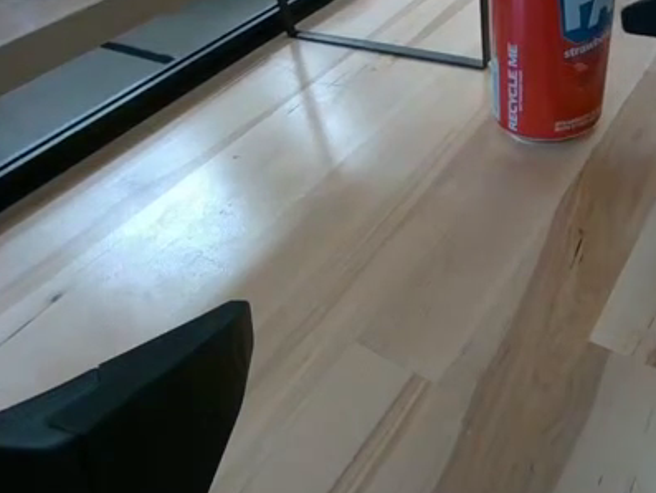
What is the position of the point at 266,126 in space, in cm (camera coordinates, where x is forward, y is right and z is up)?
(39.4, -4.2, 8.6)

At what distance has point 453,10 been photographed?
47.1cm

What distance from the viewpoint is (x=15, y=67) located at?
16.7cm

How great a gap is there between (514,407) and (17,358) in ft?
0.778

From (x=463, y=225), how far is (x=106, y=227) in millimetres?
216

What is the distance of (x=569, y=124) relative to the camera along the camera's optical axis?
29.1 cm

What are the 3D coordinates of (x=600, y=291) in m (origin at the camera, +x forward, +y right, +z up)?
(0.224, 0.122, -0.020)

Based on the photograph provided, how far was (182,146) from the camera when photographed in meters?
0.397

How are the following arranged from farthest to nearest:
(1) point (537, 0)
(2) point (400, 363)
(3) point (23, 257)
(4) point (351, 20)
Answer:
(4) point (351, 20) → (3) point (23, 257) → (1) point (537, 0) → (2) point (400, 363)

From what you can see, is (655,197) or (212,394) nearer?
(212,394)

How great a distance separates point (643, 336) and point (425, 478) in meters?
0.106

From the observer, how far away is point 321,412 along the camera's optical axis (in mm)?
220

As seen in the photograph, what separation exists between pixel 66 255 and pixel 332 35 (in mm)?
289

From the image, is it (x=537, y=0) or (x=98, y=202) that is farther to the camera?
(x=98, y=202)

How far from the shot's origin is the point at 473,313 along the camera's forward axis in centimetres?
23.4

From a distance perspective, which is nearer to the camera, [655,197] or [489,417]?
[489,417]

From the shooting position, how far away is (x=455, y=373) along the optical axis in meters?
0.216

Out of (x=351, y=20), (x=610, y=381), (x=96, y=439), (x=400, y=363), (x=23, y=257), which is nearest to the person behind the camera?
(x=96, y=439)

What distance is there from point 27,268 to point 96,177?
0.084m

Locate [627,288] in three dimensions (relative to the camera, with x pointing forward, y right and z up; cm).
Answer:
(22.1, 13.3, -1.9)

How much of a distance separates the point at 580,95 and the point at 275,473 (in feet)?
0.801

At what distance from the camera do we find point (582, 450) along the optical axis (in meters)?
0.180

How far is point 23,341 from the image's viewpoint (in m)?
0.292
